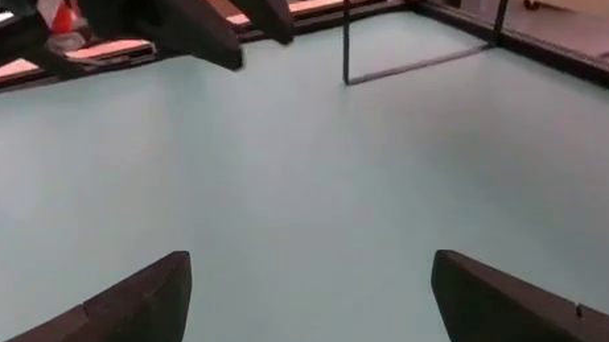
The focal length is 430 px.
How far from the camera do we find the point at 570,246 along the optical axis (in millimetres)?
276

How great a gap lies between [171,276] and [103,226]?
0.857ft

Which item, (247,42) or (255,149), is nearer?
(255,149)

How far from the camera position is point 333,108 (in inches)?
17.47

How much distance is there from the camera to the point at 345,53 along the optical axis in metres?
0.470

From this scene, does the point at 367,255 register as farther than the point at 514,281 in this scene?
Yes

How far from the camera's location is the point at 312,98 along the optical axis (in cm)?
46.5

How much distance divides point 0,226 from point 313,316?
0.264 meters

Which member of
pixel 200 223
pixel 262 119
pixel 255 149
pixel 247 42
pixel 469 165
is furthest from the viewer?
pixel 247 42

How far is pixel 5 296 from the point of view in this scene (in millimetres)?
262

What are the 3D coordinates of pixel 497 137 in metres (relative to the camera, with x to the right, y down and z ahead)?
(0.165, -0.028, 0.382)

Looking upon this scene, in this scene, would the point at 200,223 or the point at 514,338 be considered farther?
the point at 200,223

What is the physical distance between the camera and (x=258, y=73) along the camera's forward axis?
0.525 meters

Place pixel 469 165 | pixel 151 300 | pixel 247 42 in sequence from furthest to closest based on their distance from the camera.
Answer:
pixel 247 42, pixel 469 165, pixel 151 300

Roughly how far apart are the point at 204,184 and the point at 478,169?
22.1 centimetres

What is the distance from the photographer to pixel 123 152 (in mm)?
397

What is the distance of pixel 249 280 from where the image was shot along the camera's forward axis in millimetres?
266

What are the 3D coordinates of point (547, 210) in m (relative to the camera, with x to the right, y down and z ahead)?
(0.167, 0.028, 0.305)

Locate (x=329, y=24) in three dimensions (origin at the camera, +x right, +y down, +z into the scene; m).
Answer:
(0.035, -0.216, 0.644)

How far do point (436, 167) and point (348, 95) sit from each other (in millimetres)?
149

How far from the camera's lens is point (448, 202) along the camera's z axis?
0.318m

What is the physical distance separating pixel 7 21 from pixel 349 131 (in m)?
0.291

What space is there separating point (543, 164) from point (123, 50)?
546 mm
